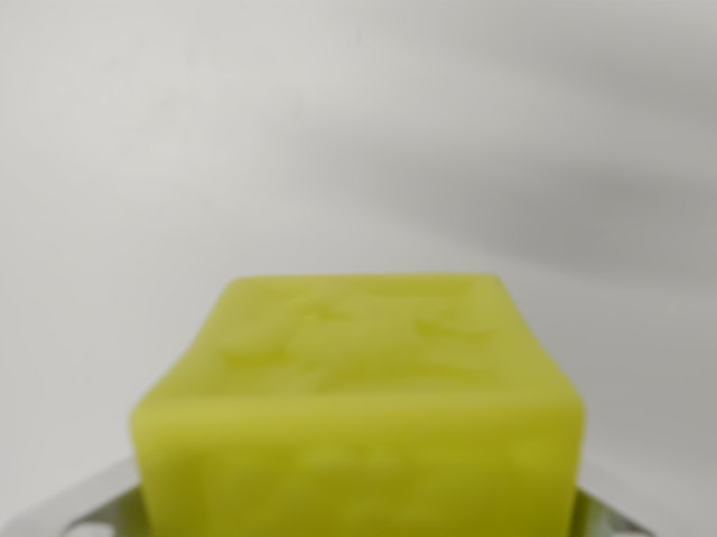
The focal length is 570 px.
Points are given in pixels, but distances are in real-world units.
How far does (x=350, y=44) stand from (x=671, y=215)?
8.08 inches

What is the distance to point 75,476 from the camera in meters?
0.378

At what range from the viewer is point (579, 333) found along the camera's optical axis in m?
0.349

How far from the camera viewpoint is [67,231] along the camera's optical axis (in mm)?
329

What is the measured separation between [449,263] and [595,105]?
11.7 centimetres

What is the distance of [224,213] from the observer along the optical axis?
0.327 m

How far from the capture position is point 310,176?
0.321 m

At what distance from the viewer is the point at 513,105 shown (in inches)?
12.19

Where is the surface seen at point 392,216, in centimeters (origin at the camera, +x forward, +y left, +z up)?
(32.8, -1.5, 3.1)

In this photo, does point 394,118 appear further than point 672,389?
No

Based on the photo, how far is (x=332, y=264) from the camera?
0.336m

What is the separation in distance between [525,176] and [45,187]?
27.1cm

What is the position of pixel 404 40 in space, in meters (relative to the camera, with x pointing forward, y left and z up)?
(0.300, -0.020, 0.121)

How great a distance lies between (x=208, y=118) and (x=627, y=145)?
0.759ft

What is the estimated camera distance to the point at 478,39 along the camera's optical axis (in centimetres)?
30.0

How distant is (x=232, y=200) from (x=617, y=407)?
0.892 feet

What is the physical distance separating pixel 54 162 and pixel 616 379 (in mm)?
357

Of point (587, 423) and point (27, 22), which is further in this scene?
point (587, 423)

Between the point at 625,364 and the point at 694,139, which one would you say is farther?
the point at 625,364

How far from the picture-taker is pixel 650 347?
1.155ft

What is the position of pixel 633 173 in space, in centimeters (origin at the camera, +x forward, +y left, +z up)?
(32.1, -15.0, 5.4)
